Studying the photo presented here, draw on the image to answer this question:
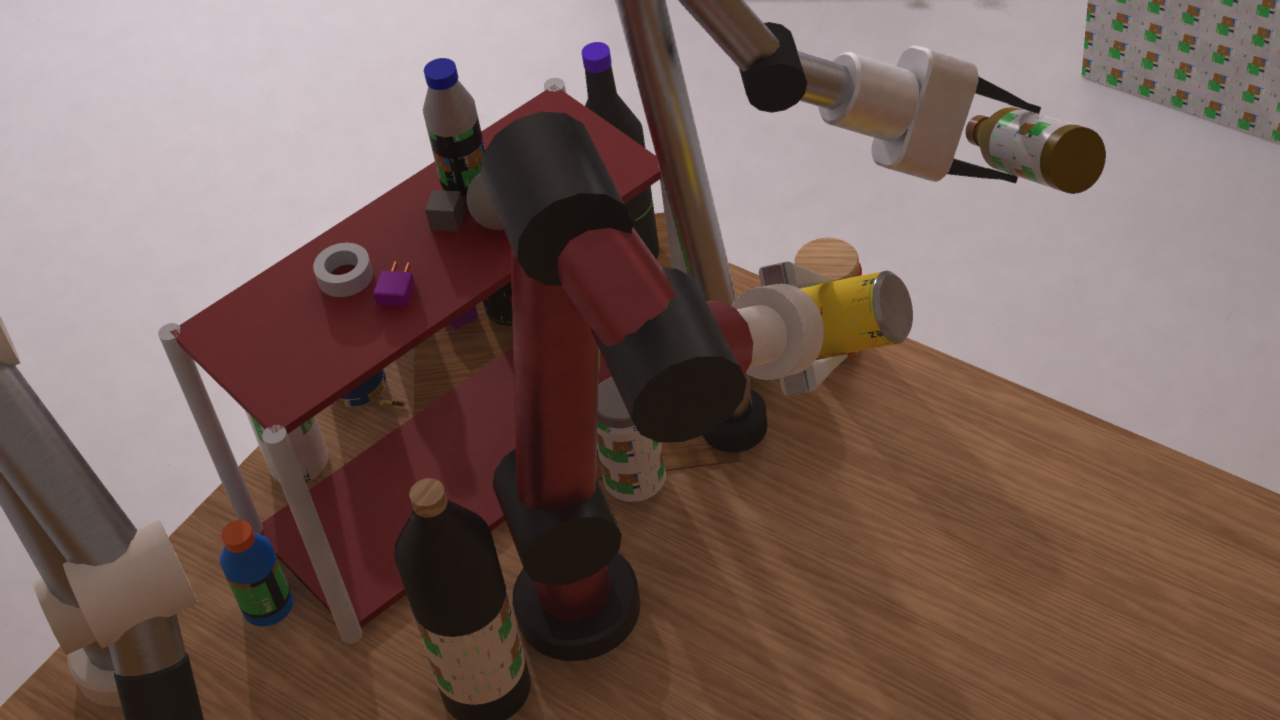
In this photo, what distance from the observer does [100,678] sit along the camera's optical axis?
1904 millimetres

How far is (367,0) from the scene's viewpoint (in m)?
3.961

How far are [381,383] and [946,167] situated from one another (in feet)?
2.336

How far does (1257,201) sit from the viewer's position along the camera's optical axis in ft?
10.921

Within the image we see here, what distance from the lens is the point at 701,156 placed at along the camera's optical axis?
176.8 centimetres

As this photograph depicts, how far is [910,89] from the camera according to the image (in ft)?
5.656

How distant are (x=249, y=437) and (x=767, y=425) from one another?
1390mm

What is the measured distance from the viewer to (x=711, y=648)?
1895 mm

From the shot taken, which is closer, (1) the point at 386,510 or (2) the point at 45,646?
(1) the point at 386,510

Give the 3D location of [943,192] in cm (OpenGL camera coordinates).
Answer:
(53.3, 29.4, -342.2)

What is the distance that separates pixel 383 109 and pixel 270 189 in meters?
0.280

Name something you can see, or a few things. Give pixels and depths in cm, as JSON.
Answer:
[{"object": "block", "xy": [445, 210], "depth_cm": 183.5}]

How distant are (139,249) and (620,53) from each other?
0.983m

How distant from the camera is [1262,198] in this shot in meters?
3.332

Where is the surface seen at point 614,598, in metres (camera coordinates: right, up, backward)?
(-0.025, -0.233, -1.903)

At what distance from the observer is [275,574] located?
6.332 feet

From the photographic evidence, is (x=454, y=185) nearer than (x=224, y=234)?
Yes
